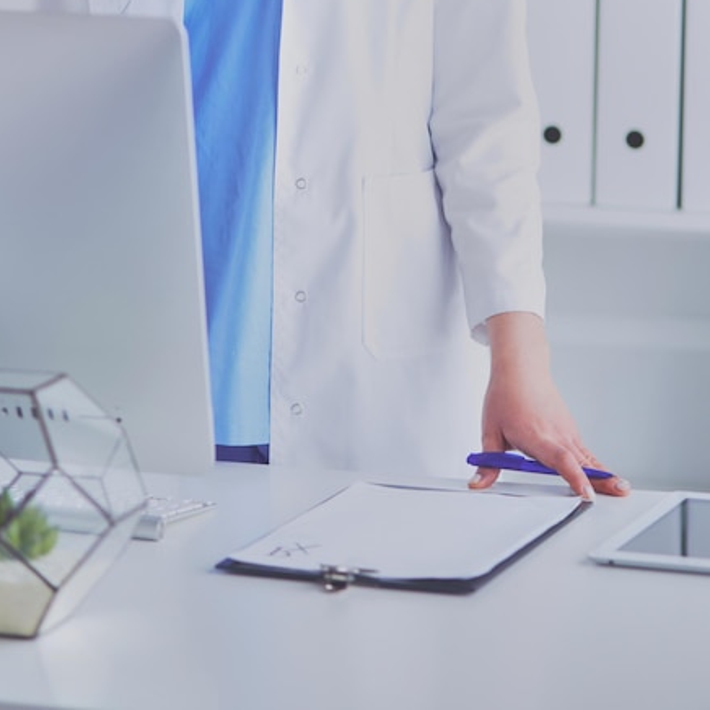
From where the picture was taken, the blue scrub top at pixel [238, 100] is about 2.35 metres away.
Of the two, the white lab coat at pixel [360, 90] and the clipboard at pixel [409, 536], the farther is the white lab coat.
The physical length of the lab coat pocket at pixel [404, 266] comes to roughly 0.17 metres.
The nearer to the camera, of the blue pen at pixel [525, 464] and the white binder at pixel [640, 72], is the blue pen.
